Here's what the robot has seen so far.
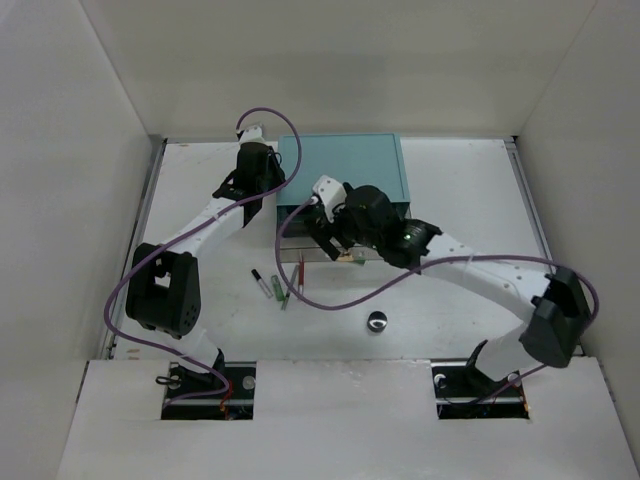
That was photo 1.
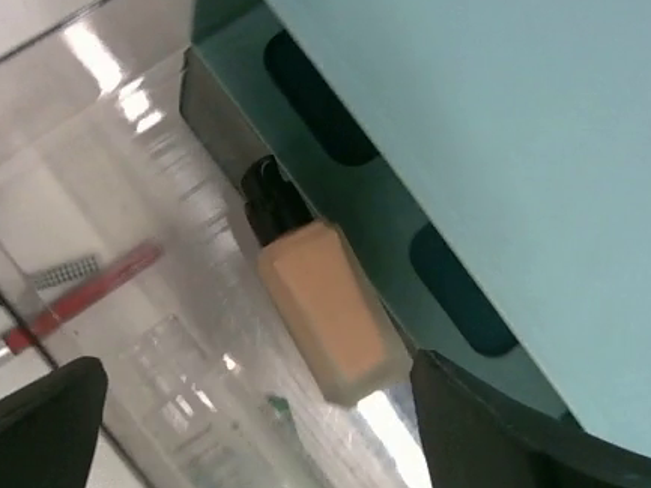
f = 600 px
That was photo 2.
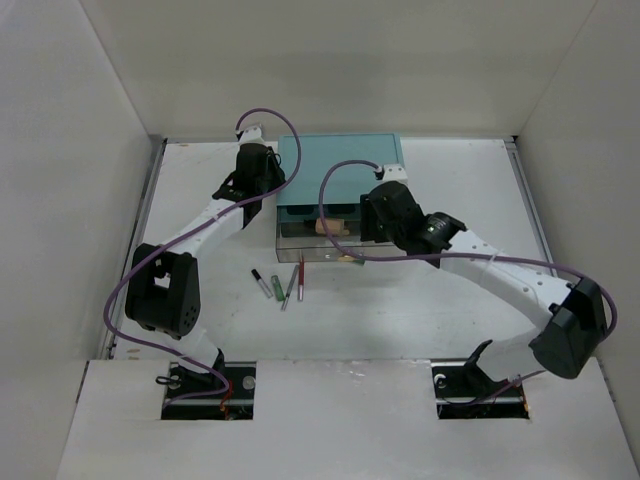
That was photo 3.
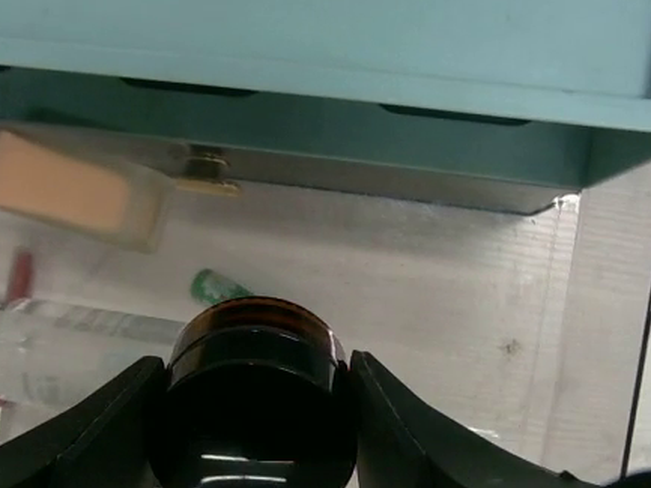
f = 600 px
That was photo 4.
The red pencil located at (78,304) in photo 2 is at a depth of 301 millimeters.
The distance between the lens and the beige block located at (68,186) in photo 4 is 213 millimeters.
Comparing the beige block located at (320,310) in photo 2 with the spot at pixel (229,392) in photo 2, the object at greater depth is the spot at pixel (229,392) in photo 2.
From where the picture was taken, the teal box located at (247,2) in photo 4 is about 171 millimeters away.
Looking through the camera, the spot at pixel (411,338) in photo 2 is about 263 millimeters away.
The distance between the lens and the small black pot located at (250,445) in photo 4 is 123 millimeters.
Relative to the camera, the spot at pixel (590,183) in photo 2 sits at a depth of 213 millimeters.
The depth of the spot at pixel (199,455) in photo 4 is 122 millimeters.
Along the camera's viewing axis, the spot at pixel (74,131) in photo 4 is 249 millimeters out.
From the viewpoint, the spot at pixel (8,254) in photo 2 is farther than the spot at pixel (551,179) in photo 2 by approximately 91 millimeters.
